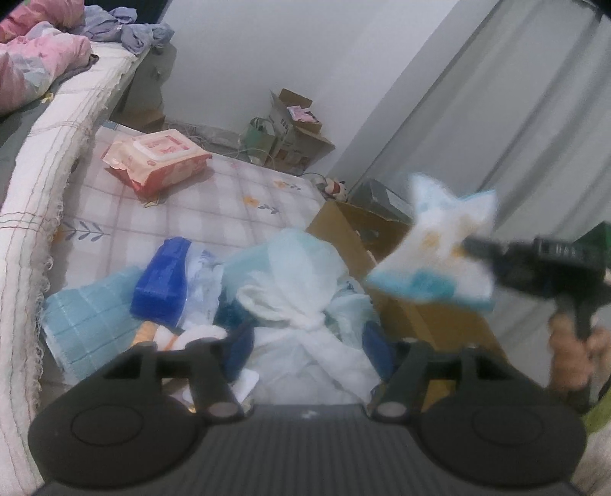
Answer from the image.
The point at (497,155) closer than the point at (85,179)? No
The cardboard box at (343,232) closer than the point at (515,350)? Yes
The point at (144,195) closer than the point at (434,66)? Yes
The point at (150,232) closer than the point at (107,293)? No
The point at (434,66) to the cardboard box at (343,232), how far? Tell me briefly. It's about 167.4 centimetres.
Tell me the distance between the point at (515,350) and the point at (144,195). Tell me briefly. The distance is about 159.3 centimetres.
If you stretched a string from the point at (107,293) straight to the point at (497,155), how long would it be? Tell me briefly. approx 171.5 centimetres
